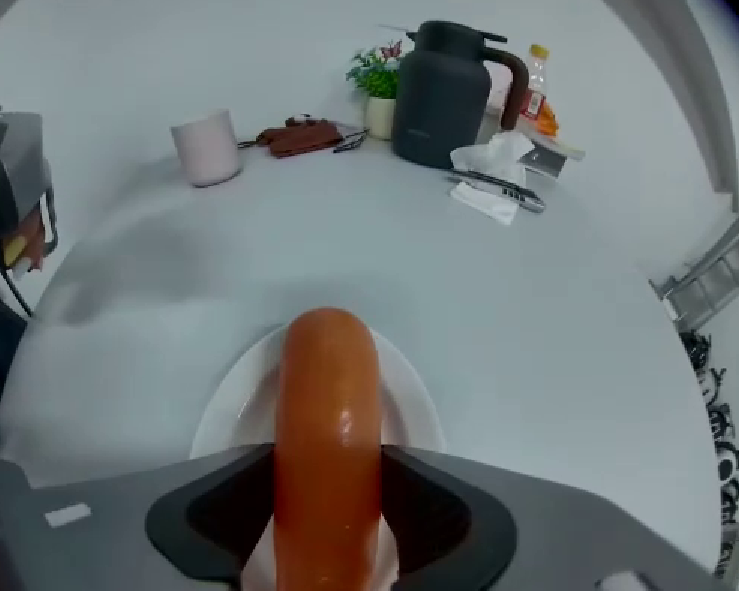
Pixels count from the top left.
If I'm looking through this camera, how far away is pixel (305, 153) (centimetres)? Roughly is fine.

~34 cm

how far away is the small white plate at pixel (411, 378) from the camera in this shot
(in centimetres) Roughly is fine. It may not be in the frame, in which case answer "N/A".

~12 cm

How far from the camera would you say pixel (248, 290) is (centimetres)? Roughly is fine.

~16 cm

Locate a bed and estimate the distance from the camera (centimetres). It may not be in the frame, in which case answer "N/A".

N/A

